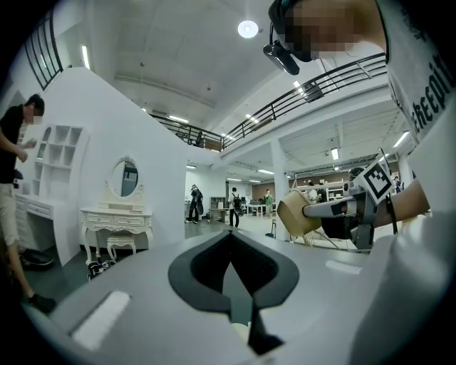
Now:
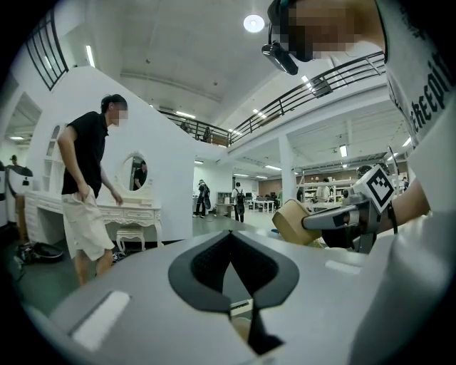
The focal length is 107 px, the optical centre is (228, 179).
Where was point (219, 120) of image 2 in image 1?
[212, 124]
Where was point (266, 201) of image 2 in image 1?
[260, 205]
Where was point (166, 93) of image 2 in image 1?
[159, 96]
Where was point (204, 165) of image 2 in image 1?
[196, 170]
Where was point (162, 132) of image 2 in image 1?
[153, 137]
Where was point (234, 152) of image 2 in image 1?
[227, 156]
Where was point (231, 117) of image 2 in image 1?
[224, 122]
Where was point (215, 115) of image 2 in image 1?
[208, 119]
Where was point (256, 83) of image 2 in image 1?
[249, 88]
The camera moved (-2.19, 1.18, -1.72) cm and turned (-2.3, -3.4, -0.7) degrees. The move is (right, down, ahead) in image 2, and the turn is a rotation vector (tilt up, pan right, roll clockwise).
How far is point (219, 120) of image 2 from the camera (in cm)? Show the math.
Same point in image 1: (212, 124)
Lens distortion: small
Without the rotation = (212, 124) rotated by (2.3, 3.4, 0.7) degrees = (219, 119)
Disparity in y = 119 - 120 = -1 px, too small to triangulate
Depth by eye ≈ 547.4 cm
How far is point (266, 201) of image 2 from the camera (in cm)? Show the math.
Same point in image 1: (260, 205)
Lens distortion: small
Without the rotation = (260, 205) rotated by (2.3, 3.4, 0.7) degrees = (266, 201)
Disparity in x = 266 - 266 = 0 px, too small to triangulate
Depth by eye ≈ 578.4 cm
